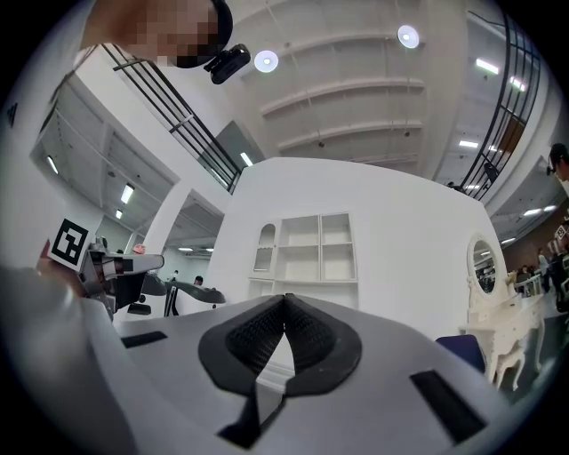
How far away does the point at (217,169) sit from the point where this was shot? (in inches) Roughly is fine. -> 97 inches.
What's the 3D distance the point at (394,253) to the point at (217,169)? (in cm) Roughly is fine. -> 315 centimetres.
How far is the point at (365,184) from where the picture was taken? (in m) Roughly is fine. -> 1.54 metres.
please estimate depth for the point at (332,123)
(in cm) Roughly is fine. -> 402 centimetres.
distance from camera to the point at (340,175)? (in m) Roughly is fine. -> 1.76 metres.
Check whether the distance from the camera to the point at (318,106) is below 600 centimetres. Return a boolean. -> True
